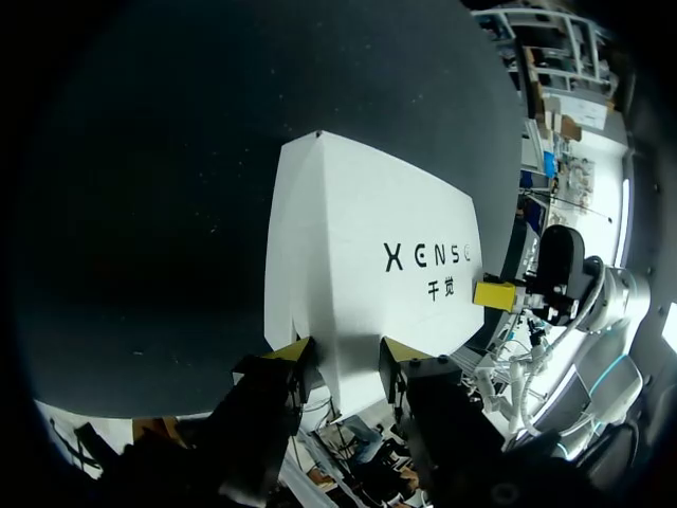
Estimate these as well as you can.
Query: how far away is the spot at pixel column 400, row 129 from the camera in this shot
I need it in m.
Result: about 0.176 m
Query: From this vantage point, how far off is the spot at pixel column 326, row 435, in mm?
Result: about 1552 mm
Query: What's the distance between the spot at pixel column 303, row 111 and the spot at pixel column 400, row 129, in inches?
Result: about 3.8 in
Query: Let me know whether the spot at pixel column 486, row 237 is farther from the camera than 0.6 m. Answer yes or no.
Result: no
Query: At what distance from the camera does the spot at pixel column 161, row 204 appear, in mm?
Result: about 89 mm
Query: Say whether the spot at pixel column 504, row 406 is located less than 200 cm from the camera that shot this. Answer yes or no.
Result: yes
